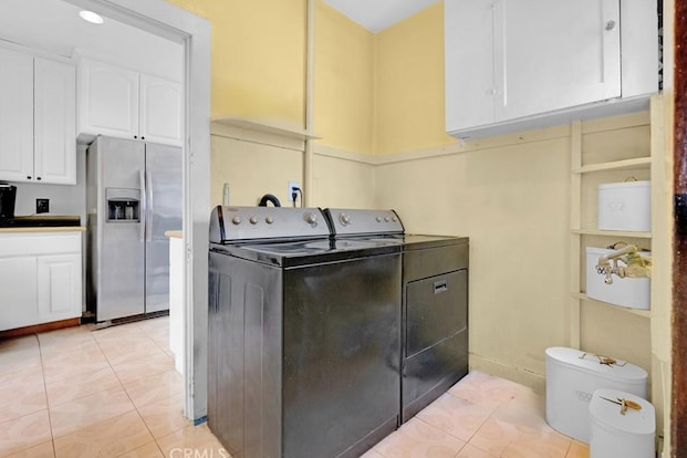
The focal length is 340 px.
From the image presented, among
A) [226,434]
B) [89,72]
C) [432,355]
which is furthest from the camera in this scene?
[89,72]

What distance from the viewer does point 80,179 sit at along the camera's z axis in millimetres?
3604

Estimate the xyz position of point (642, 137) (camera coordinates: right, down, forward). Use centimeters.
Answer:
(150, -46, 170)

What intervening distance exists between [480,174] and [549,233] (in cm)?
57

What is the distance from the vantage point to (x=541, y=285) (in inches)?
81.2

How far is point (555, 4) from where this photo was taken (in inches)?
66.1

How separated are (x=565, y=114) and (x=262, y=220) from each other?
5.46 ft

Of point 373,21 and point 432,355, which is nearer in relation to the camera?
point 432,355

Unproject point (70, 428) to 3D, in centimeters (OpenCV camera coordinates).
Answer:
(-139, 101, 169)

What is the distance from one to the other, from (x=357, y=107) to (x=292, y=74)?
0.72 m

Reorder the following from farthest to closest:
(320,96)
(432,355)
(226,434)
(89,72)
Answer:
(89,72) > (320,96) > (432,355) > (226,434)

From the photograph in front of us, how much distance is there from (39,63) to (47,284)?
2.06 m

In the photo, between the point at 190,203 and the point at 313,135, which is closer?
the point at 190,203

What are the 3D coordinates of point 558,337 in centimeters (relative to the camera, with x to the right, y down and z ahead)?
(128, 65, 201)

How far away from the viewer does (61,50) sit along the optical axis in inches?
122

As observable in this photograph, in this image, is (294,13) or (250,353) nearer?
(250,353)

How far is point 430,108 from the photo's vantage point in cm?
254

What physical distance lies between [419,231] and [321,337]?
1.50 meters

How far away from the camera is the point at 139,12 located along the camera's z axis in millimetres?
1517

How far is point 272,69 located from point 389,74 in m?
1.13

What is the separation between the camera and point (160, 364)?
2.44 m

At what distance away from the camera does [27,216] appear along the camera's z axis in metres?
3.29

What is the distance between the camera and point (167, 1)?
5.31 ft
